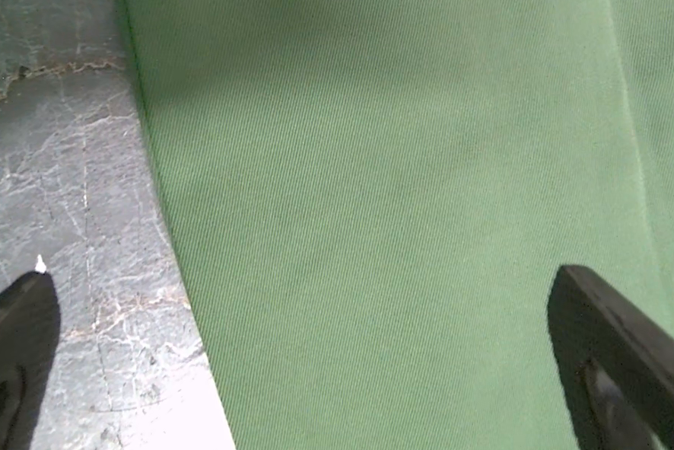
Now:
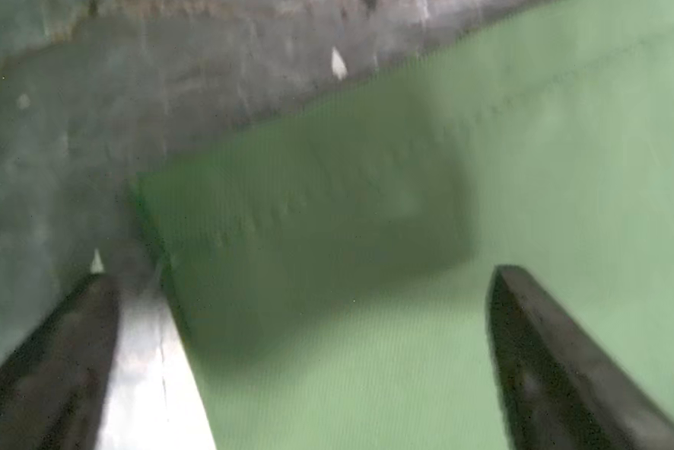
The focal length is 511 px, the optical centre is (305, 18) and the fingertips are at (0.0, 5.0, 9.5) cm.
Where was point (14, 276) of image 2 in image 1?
out of view
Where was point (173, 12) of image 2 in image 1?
[83, 69]
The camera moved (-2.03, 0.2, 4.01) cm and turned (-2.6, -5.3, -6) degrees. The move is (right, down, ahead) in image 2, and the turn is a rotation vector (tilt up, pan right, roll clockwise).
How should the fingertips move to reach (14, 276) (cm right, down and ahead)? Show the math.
Same point in image 1: out of view, so can't triangulate
Estimated depth: about 9.2 cm
Right of the camera: about -5.3 cm
Down from the camera: about 4.4 cm
From the fingertips = (right, down, depth) - fingertips = (-5.3, 4.4, 9.2) - (0.0, 5.0, 9.5) = (-5.3, -0.6, -0.3) cm
Would the fingertips close on that exact spot? no
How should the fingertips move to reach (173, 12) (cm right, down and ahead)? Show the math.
Same point in image 1: (83, 69)
Lens distortion: small
With the camera's turn undone = (83, 69) rotated by (2.6, 5.3, 6) degrees = (135, 24)
Parallax in x = 135 - 173 = -38 px
Pixels from centre = 135 - 305 = -170 px
Depth = (focal length * move right - pixels from centre * move ahead) / parallax = (511 * (-2.03) - (-170) * 4.01) / (-38) = (-1037.33 - (-681.7)) / (-38) = -355.63 / (-38) = 9.4 cm
Right of the camera = (x - centre x) * depth / focal length = (173 - 305) * 9.4 / 511 = -2.4 cm
Down from the camera = (y - centre y) * depth / focal length = (12 - 18) * 9.4 / 511 = -0.1 cm
From the fingertips = (right, down, depth) - fingertips = (-2.4, -0.1, 9.4) - (0.0, 5.0, 9.5) = (-2.4, -5.1, -0.1) cm
Would the fingertips close on that exact spot? no
